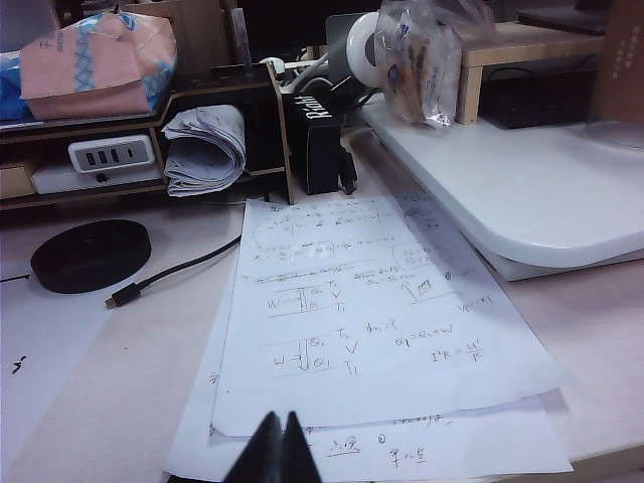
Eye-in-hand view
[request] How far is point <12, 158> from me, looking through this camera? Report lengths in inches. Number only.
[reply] 18.3
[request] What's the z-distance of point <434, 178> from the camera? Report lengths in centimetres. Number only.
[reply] 41.4
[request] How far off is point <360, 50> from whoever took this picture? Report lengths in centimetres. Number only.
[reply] 57.2
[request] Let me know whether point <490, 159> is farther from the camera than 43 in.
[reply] no
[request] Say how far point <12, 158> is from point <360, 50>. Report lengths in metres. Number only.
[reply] 0.405
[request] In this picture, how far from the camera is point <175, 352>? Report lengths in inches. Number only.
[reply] 12.6
